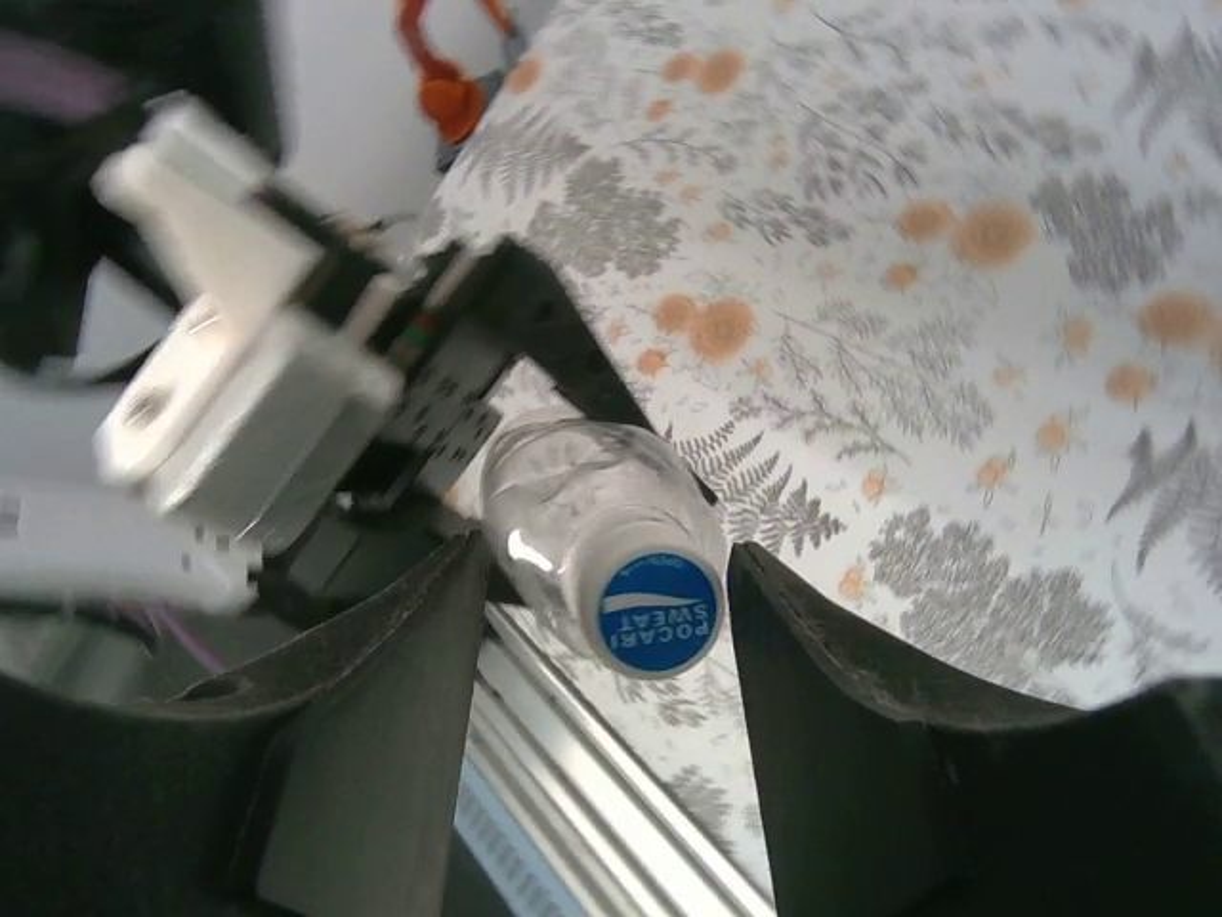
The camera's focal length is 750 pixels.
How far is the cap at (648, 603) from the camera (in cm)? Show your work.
Physical size ≈ 3.2 cm
Edges: (648, 518), (648, 677)
Size in the image = 677 - 518 = 159 px
Depth = focal length * physical size / size in the image = 750 * 3.2 / 159 = 15.1 cm
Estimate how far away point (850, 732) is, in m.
0.072
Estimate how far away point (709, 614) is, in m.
0.148
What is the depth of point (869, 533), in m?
0.430
